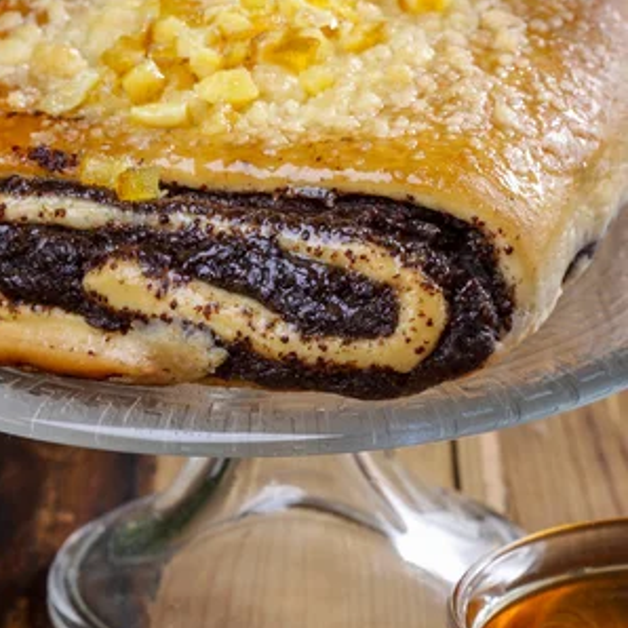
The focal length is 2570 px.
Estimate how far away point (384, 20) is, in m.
0.56
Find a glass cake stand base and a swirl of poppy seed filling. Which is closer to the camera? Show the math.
Glass cake stand base: at (272, 580), depth ≈ 59.5 cm
Swirl of poppy seed filling: at (180, 262), depth ≈ 51.8 cm
Compare the depths: 51.8 < 59.5
Closer: swirl of poppy seed filling
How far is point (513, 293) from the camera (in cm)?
51.2
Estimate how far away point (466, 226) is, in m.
0.51
